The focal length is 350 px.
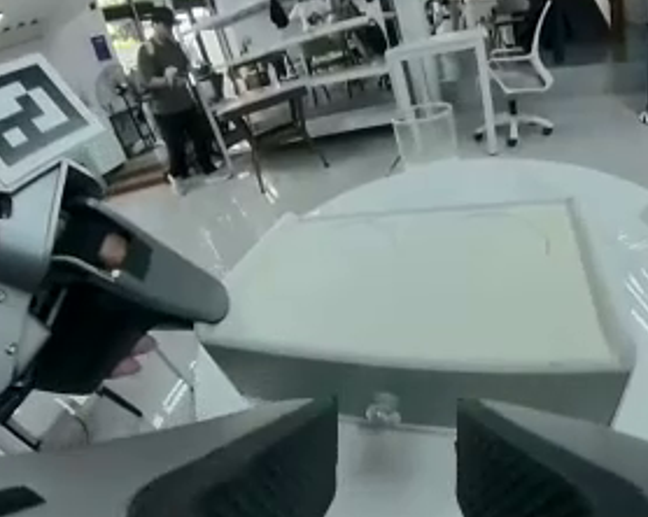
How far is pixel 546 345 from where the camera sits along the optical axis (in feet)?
0.45

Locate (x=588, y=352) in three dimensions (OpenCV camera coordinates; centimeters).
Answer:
(11.1, 4.3, 12.3)

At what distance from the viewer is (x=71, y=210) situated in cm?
17.4

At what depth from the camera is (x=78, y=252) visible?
177 mm

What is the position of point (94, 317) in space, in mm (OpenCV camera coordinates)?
(-129, 34, 188)

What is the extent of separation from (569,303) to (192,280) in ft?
0.68

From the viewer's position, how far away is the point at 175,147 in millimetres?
3597

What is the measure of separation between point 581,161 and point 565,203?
1882mm

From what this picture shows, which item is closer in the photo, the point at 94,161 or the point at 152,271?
the point at 152,271

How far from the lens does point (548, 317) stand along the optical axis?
14.7 cm

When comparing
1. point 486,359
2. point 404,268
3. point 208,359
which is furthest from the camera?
point 208,359

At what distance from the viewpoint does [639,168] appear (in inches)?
51.71

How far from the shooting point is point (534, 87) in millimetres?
1687

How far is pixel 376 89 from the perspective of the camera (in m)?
3.48

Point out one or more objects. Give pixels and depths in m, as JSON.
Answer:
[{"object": "small drawer knob", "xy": [385, 411], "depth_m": 0.184}]

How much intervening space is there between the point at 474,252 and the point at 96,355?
0.760 ft

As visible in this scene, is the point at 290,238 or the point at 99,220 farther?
the point at 290,238

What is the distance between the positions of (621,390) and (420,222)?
0.17 metres
